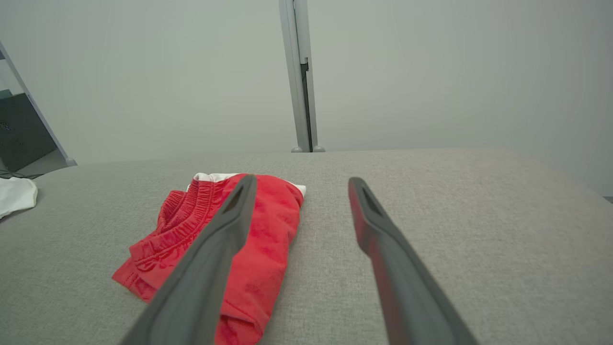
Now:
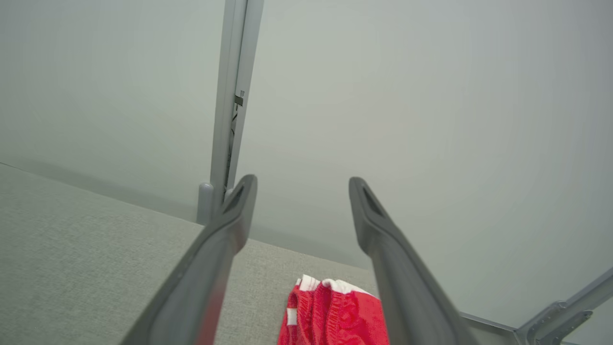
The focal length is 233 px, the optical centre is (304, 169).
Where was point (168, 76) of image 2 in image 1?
[250, 68]
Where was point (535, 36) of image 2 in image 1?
out of view
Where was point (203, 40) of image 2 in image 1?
[268, 29]
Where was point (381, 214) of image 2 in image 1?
on the gripper
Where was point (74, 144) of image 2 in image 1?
[194, 150]
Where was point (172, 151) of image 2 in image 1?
[265, 129]
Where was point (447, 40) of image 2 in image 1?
out of view
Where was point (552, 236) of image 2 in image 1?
out of view
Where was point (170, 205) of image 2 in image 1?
hidden
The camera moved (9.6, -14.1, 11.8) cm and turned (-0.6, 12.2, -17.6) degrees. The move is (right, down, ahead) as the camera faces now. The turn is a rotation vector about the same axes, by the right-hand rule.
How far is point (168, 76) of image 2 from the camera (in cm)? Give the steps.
Match in image 1: (250, 68)
Lens distortion: small
With the camera's turn undone = (250, 68) rotated by (0.6, -12.2, 17.6) degrees = (232, 39)
Shift in x = 232 - 168 = 64 px
Pixels from centre = 232 - 304 = -72 px
Depth = (focal length * move right - pixels from centre * move ahead) / shift = (233 * 9.6 - (-72) * 11.8) / 64 = (2236.8 - (-849.6)) / 64 = 3086.4 / 64 = 48.2 cm
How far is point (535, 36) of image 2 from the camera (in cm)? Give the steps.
Match in image 1: out of view, so can't triangulate
Estimated depth: about 39.4 cm
